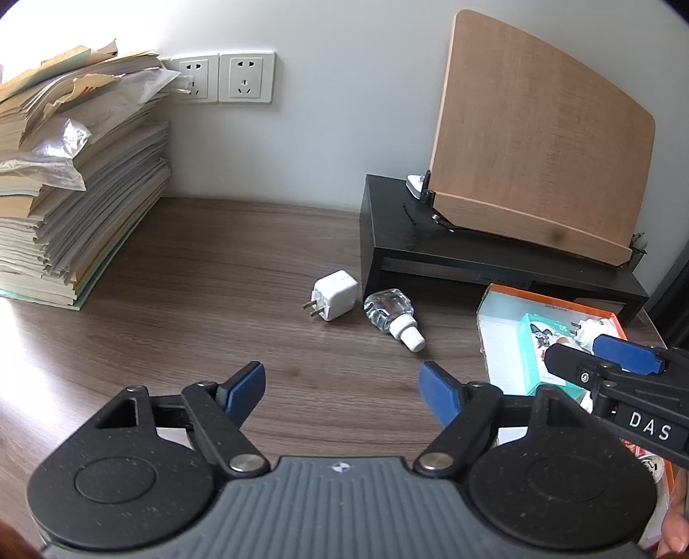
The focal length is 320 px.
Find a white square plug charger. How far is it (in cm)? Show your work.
Location: (334, 295)
Edge pixels: (322, 318), (345, 272)
Span in the image = √((345 - 322)² + (318 - 272)²) = 51 px
True span ≈ 5.4 cm
Depth = focal length · true span / span in the image = 320 · 5.4 / 51 = 33.9 cm
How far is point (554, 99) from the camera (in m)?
0.285
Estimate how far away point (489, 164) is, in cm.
33.4
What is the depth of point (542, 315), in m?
0.354
